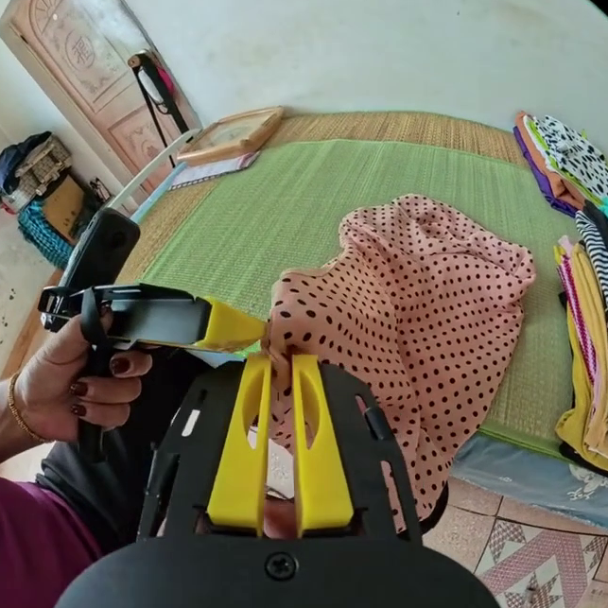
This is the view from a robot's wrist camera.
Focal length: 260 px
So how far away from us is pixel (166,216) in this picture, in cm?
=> 80.0
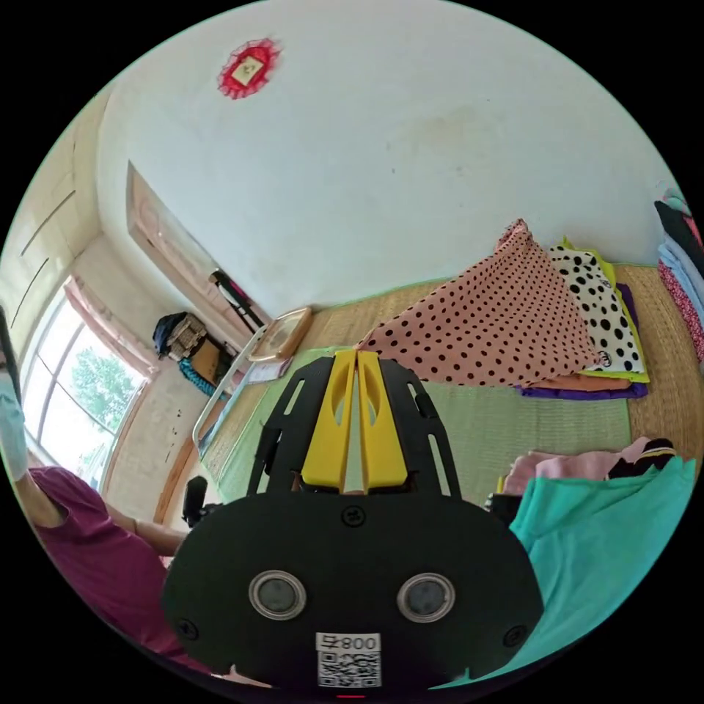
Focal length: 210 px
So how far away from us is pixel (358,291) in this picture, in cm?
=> 88.2
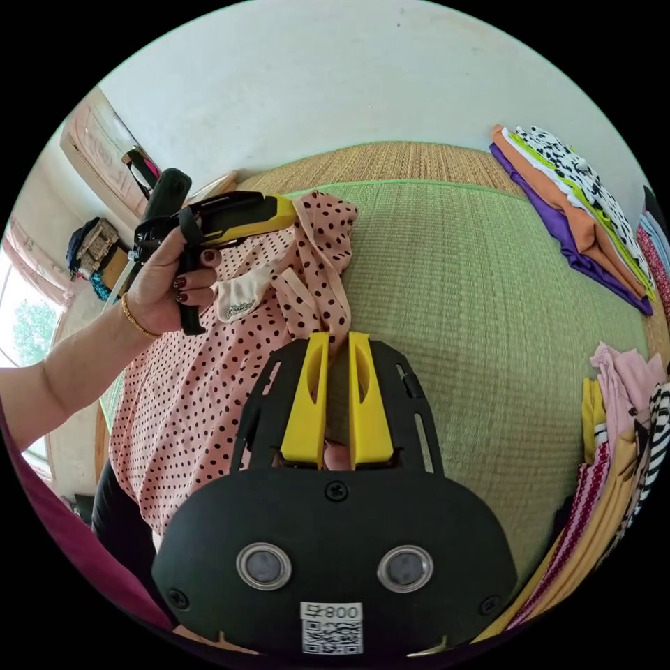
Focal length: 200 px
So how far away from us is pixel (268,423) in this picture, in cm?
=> 6.7
